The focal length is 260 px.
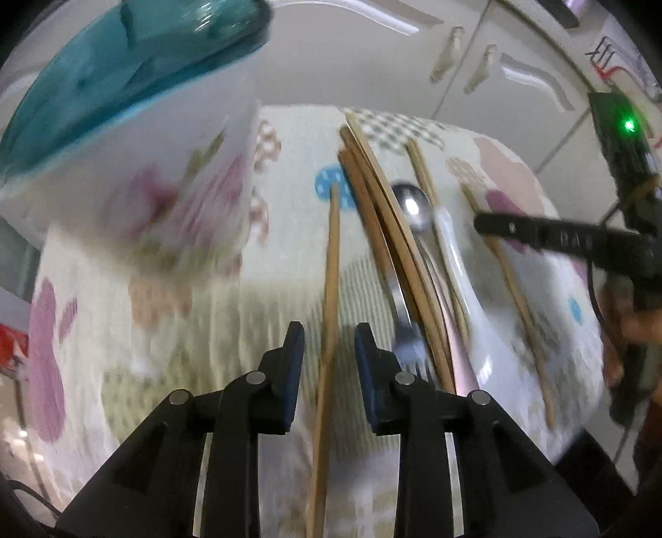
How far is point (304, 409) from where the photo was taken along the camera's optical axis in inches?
4.52

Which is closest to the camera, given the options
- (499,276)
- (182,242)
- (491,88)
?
(182,242)

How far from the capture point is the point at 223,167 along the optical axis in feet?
0.24

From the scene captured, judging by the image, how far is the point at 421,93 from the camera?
0.995 ft

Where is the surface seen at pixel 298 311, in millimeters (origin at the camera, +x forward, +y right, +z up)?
(136, -16, -22)

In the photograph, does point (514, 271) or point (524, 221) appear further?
point (514, 271)

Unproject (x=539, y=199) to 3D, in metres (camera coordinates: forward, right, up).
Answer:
(0.237, 0.275, 0.093)

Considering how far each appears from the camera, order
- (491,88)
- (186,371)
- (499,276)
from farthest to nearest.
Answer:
1. (491,88)
2. (499,276)
3. (186,371)

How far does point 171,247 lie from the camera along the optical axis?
0.08 metres

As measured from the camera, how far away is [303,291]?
141 millimetres

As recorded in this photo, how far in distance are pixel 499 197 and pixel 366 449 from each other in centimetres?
25.4

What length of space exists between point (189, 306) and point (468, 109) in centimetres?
48.8

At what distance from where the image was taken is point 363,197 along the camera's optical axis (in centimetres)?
16.7

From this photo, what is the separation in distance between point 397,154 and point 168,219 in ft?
0.65

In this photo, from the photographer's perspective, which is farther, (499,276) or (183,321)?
(499,276)

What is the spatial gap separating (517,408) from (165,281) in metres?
0.24

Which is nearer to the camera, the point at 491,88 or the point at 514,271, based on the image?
the point at 514,271

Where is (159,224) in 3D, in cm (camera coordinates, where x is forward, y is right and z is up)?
(6.6, -5.2, 1.4)

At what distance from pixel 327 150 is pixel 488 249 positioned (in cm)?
15.5

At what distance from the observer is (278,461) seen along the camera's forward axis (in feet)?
0.33

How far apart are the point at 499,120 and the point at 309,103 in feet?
1.21

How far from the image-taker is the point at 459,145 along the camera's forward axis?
0.24 meters

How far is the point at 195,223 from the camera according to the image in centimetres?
8.1
